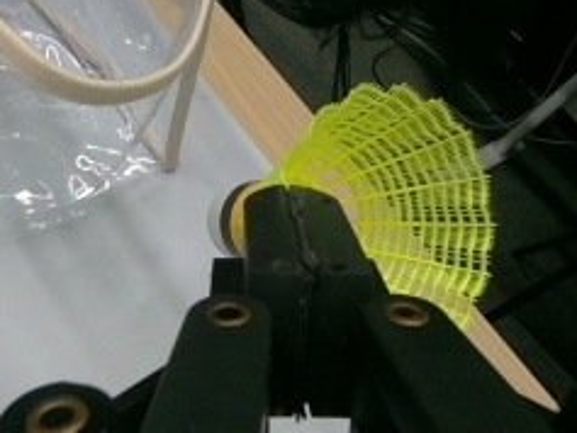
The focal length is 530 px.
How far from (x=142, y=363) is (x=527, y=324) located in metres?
1.267

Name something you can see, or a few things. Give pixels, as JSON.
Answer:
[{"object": "yellow shuttlecock", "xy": [395, 193]}]

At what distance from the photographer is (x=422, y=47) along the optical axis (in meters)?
1.826

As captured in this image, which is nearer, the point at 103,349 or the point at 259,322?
the point at 259,322

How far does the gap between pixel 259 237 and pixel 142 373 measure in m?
0.236

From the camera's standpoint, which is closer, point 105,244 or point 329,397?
point 329,397

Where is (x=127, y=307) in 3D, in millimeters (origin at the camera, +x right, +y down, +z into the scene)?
(-98, 56, 317)

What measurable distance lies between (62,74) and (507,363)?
16.38 inches

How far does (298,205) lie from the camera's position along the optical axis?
124 mm

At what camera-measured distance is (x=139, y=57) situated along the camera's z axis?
1.404 ft

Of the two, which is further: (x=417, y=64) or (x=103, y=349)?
(x=417, y=64)

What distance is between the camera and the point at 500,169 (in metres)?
1.651

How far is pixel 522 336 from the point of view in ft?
4.387

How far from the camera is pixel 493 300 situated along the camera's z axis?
1346 mm

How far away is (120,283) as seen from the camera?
1.061 ft

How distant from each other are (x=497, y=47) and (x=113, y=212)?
1786mm

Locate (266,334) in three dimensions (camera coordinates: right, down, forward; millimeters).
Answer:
(-3, 16, 71)

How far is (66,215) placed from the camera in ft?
1.086
